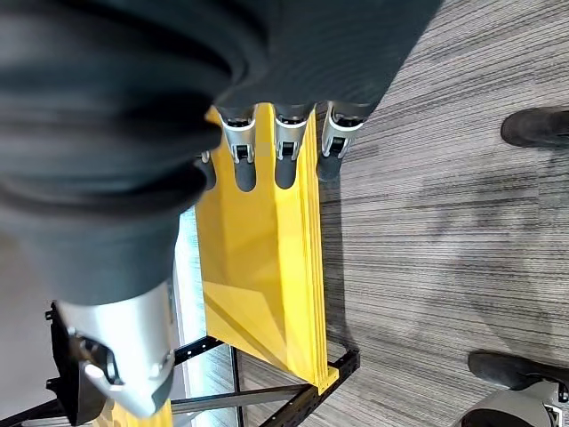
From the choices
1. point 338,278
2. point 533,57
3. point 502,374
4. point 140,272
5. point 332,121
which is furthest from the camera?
point 338,278

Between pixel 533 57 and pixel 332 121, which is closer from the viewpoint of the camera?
pixel 332 121

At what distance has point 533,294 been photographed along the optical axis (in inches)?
20.15

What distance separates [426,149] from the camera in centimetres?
59.8

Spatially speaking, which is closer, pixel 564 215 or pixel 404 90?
pixel 564 215

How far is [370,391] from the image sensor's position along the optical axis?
755 millimetres

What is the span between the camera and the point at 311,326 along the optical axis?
60.0 cm

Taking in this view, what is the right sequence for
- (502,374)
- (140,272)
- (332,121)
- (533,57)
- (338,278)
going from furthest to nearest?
1. (338,278)
2. (502,374)
3. (533,57)
4. (332,121)
5. (140,272)

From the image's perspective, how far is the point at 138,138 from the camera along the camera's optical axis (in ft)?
0.16

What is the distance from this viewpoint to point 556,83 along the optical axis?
0.46 meters

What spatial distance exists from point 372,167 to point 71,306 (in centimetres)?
69.7

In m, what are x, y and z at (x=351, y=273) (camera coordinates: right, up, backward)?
(0.216, -0.125, -0.752)

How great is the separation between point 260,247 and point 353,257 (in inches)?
10.11

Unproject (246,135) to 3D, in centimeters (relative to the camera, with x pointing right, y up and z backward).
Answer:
(-1.3, 4.8, -14.7)

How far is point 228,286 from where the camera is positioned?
2.562 feet

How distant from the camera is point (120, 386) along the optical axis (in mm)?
77

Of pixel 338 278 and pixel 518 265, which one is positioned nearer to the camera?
pixel 518 265

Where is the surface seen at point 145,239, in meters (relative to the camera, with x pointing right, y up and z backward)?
(-0.028, -0.003, -0.061)

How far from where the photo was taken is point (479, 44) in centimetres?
51.8

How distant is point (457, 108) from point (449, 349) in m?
0.50

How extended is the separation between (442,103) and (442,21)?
0.16 m

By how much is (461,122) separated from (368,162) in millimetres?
196
